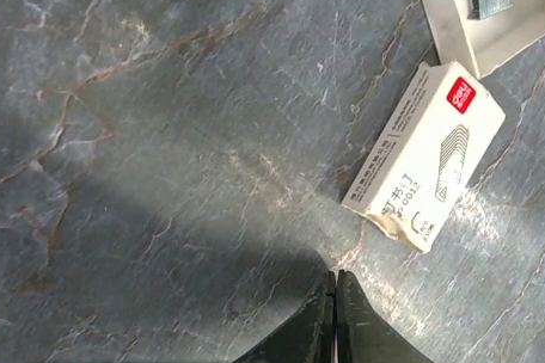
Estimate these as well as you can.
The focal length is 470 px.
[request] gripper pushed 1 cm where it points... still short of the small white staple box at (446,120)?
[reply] yes
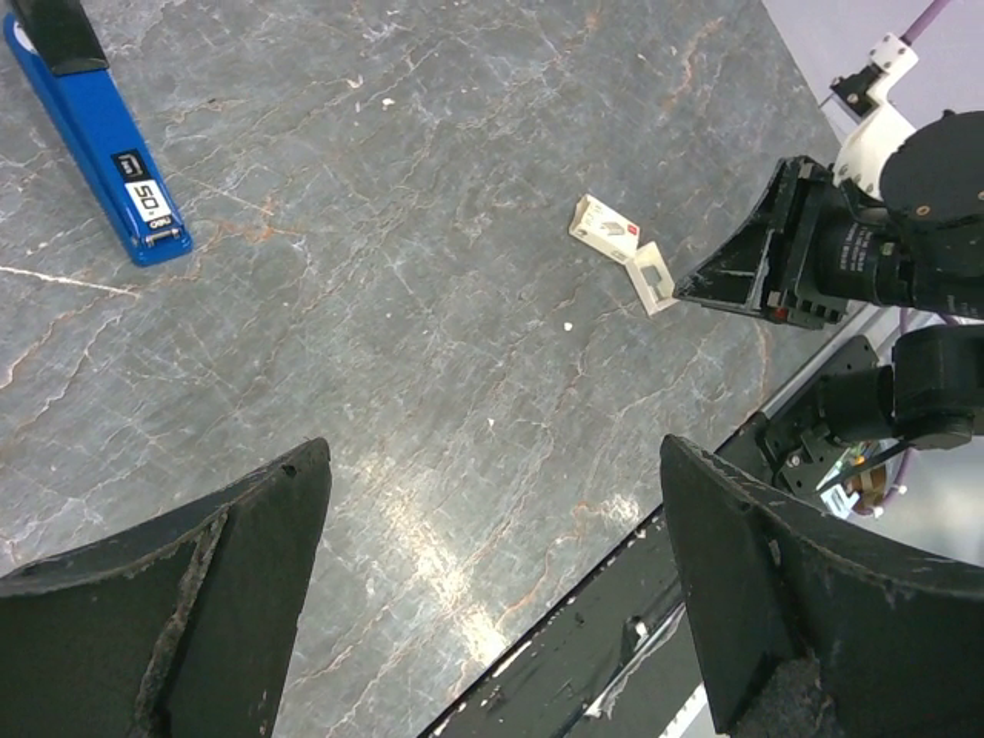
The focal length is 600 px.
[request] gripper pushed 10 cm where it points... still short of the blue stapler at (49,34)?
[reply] yes
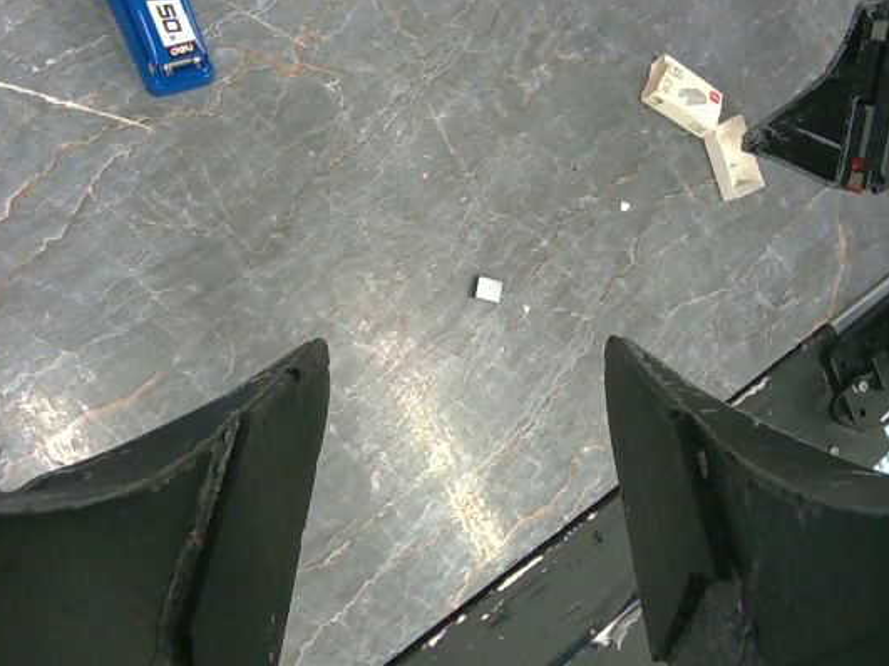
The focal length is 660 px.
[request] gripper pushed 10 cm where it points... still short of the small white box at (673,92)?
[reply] yes
